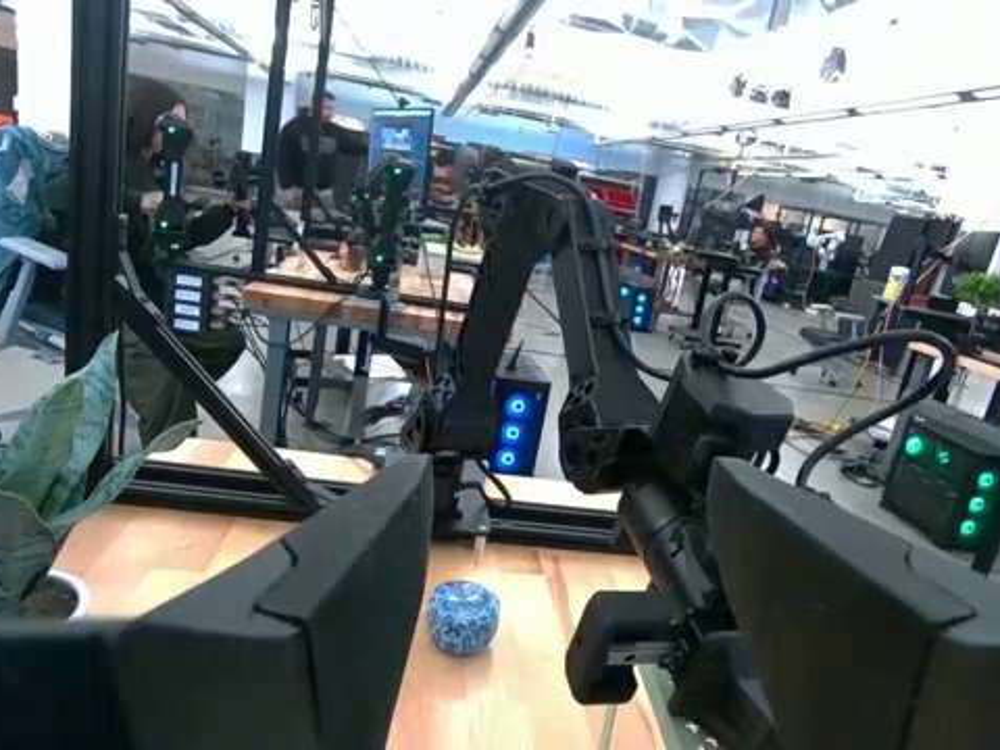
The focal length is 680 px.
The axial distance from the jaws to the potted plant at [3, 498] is 21.4 cm.
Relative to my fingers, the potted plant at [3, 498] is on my left.
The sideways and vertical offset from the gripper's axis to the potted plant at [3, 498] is 28.3 cm left and 13.4 cm down.
